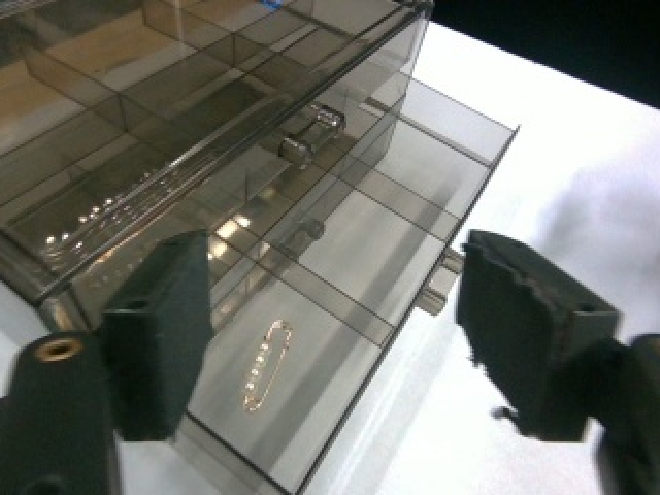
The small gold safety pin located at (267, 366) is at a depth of 20.5 centimetres.
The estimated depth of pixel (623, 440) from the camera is 6.6 centimetres.
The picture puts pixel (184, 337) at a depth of 8.0 centimetres.
